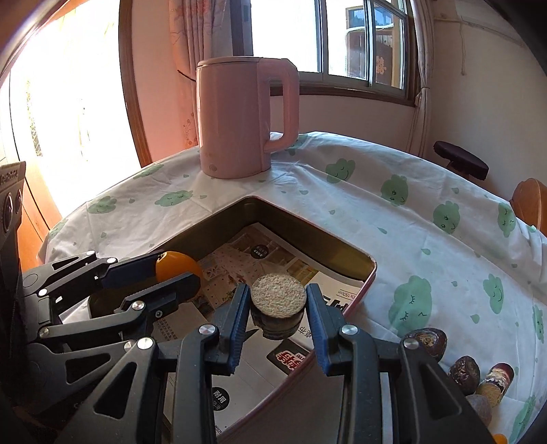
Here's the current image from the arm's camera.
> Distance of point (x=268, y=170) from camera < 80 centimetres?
yes
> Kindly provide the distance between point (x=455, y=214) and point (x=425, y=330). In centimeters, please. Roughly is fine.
20 centimetres
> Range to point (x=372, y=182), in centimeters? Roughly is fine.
30 centimetres
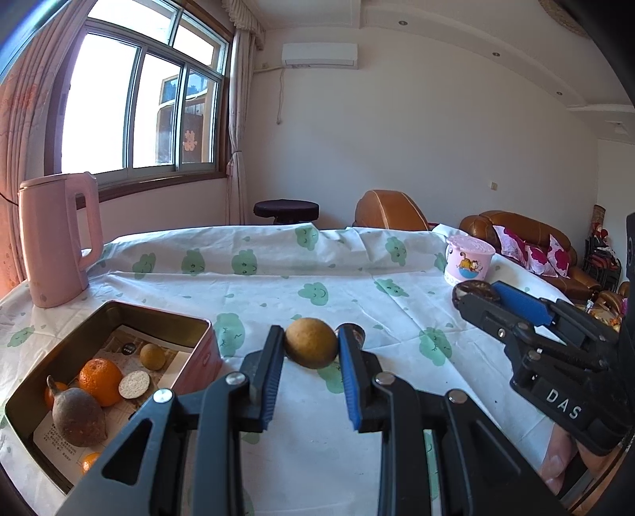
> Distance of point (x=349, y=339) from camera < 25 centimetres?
yes
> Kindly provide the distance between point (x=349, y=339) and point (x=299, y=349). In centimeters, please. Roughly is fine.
2 centimetres
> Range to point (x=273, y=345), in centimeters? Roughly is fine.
10 centimetres
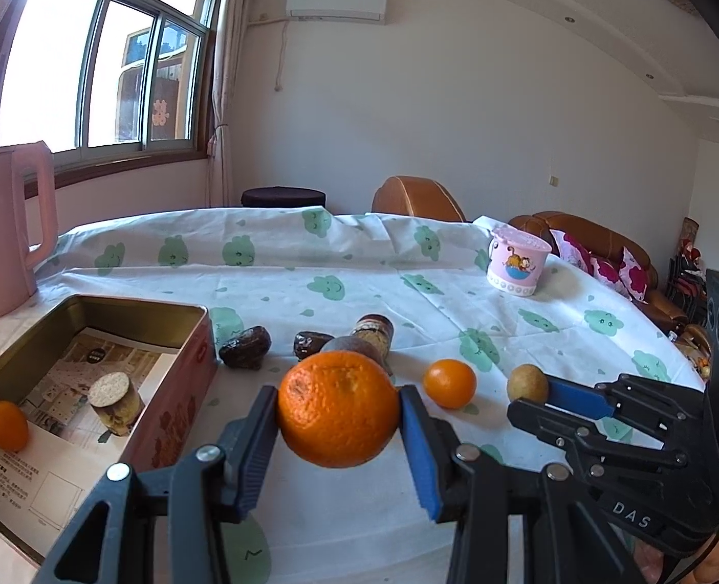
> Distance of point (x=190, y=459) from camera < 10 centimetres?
yes
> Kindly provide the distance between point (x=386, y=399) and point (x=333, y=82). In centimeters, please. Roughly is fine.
264 centimetres
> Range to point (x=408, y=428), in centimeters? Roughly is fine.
10 centimetres
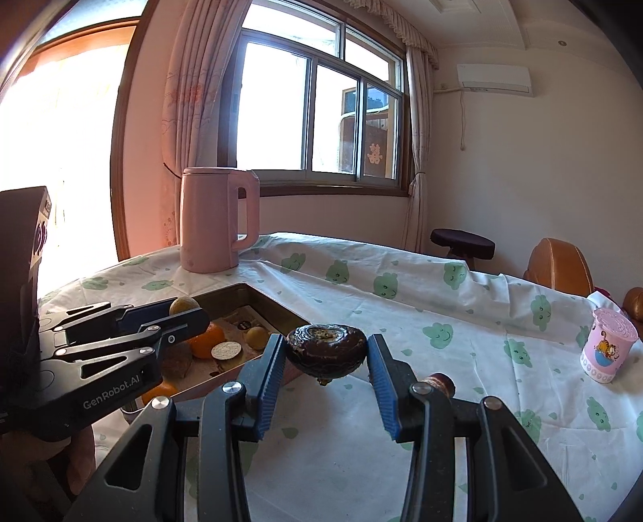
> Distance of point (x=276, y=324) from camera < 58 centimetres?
yes
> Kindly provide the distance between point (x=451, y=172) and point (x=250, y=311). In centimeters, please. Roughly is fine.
252 centimetres
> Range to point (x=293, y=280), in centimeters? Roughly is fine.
44 centimetres
